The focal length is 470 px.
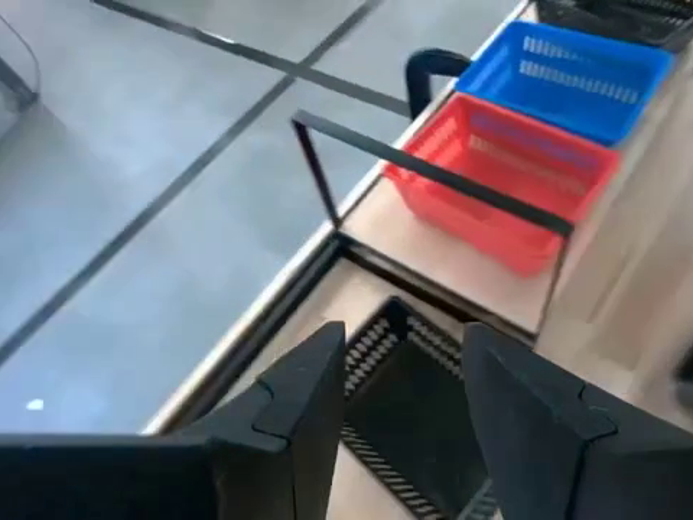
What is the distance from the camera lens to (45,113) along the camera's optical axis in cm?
267.0

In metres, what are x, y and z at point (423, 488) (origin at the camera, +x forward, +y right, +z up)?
(0.351, 0.059, -0.175)

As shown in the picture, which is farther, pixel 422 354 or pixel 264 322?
pixel 264 322

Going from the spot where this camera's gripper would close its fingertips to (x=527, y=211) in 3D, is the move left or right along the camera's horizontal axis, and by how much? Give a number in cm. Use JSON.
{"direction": "right", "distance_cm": 8.3}

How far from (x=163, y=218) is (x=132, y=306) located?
0.407m

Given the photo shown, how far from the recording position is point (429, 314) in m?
0.432

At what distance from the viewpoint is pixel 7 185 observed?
7.825ft

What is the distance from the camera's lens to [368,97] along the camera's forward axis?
2.084m

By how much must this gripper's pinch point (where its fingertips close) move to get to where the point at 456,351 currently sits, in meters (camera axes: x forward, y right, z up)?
(0.252, 0.071, -0.052)

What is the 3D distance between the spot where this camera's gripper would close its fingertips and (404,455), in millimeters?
294

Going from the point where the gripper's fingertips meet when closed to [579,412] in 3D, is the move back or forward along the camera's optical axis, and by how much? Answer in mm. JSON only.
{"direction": "back", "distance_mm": 46}

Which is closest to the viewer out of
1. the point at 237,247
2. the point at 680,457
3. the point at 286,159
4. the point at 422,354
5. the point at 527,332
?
the point at 680,457

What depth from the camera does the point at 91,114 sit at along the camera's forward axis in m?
2.557

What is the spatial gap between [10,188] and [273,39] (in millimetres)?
1517

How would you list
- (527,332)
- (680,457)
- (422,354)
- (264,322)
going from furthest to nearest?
(264,322)
(422,354)
(527,332)
(680,457)

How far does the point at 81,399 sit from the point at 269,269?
0.752 metres

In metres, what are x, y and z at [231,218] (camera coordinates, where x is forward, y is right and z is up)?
(1.870, -0.449, 0.162)

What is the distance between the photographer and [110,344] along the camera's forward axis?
1.683m

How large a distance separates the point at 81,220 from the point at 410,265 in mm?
2088

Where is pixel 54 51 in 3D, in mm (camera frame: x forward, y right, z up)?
(3043, -1848, 1321)

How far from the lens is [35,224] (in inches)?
85.38

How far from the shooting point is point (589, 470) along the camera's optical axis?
5.6cm

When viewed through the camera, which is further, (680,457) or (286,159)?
(286,159)

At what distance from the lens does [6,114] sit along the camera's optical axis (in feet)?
9.024

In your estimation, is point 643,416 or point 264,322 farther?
point 264,322

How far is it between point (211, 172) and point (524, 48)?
176.5 centimetres

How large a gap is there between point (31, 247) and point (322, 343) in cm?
241.9
